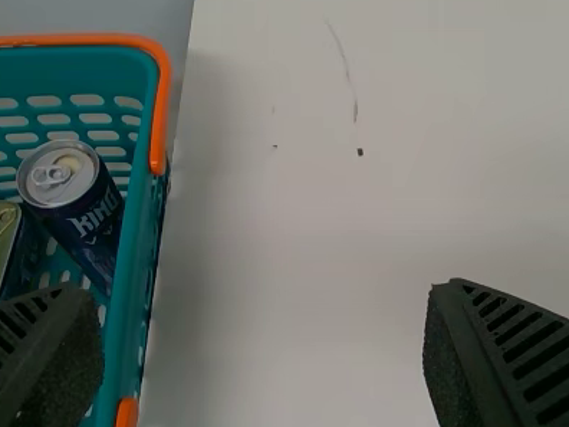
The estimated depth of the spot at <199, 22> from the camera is 457 mm.
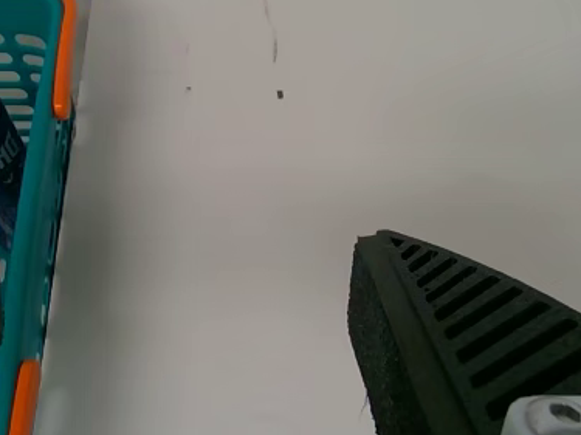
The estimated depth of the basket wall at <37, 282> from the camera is 271 mm.
